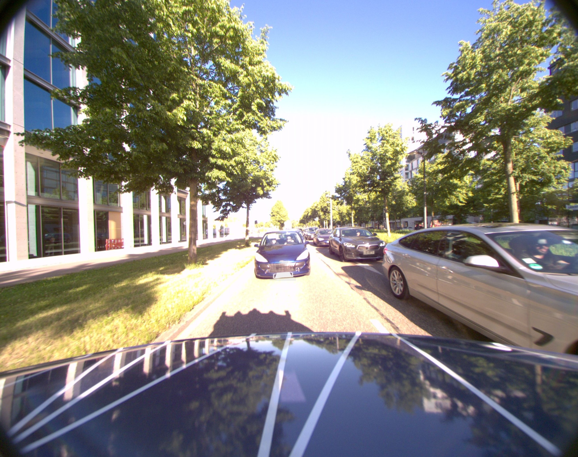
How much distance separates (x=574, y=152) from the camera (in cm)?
3175

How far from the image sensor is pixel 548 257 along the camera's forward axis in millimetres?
2360

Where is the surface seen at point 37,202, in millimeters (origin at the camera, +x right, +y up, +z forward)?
(-16312, 1794, 13112)

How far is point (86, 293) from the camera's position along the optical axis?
5.58 meters

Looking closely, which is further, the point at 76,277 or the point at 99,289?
the point at 76,277

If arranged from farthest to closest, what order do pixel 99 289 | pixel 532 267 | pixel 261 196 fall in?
pixel 261 196 > pixel 99 289 > pixel 532 267

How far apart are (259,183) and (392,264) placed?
13382 millimetres

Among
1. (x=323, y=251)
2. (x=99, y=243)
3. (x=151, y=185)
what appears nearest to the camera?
(x=151, y=185)

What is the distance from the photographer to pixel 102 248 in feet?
59.5

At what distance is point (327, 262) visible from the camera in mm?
9434

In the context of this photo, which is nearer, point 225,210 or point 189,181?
point 189,181

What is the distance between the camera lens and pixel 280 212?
58.2 metres

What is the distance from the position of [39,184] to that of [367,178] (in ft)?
81.4

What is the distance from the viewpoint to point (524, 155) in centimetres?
1802

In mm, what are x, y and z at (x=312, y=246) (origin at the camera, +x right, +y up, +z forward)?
(1949, -1337, 17431)

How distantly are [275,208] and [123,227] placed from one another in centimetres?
3730

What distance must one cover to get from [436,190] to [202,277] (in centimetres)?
3050

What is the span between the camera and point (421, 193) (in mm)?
28121

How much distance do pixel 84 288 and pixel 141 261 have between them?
19.4 ft

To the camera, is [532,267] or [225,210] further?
[225,210]

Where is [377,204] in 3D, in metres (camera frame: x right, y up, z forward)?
(19.74, 5.81, 45.73)

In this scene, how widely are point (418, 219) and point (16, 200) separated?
84.4 metres

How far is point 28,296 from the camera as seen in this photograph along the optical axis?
5376 millimetres
